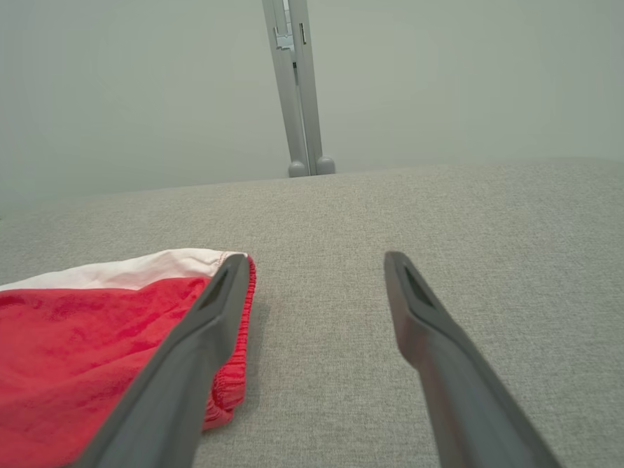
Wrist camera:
From where this photo was taken, how far away is the spot at pixel (49,53) in centimetres? Just the number.
60.6

Distance of the spot at pixel (534,195) from the lens in centimetres? Just the number.
33.2

Estimate the true distance between the spot at pixel (279,147) and the spot at pixel (534,195). In centimetres, please. Just the number.
49.4

If you stretched a string from the spot at pixel (508,183) straight to the spot at pixel (49,53), how long would it be in centimetres? Just the number.
78.4

